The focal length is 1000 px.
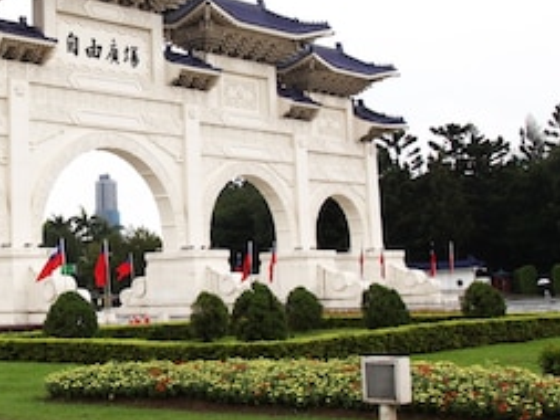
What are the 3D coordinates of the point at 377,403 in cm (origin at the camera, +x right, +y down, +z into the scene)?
(80, 162, 868)

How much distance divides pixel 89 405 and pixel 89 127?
2006 cm

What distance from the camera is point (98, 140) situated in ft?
99.4

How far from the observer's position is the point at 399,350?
1692 cm

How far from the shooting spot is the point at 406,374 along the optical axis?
8.51m

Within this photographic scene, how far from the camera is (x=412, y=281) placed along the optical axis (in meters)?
39.2

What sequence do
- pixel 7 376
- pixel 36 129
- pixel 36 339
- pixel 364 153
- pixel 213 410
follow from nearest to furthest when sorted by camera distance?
1. pixel 213 410
2. pixel 7 376
3. pixel 36 339
4. pixel 36 129
5. pixel 364 153

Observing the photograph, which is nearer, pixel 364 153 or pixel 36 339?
pixel 36 339

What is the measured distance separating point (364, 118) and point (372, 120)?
38 cm

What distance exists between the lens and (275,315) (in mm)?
16309

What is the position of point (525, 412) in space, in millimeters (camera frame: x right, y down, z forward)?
(2009, 1666, 8714)

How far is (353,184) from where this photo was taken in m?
41.0

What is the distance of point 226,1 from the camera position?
1440 inches

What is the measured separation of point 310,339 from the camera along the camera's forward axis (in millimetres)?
15752

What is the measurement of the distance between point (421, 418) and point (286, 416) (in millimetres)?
1303

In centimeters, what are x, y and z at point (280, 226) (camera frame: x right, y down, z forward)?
(-4, 60, 3769)

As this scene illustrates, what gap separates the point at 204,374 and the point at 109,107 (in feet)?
68.6

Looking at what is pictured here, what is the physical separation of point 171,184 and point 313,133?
8.47m

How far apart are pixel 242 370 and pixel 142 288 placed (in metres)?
22.6

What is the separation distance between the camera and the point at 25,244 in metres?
27.9

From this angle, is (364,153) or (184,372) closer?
(184,372)

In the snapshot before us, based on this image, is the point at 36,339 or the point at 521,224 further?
the point at 521,224

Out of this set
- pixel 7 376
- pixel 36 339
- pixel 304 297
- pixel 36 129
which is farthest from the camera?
pixel 36 129
